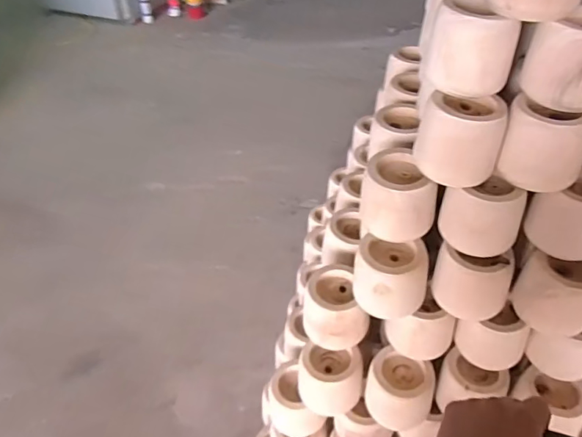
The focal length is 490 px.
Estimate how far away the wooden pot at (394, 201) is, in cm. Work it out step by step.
Endpoints: (398, 148), (398, 243)
True span: about 17.3 cm
Span in pixels = 243 - 148 = 95 px
Depth = focal length * true span / span in pixels = 490 * 17.3 / 95 = 89.2 cm
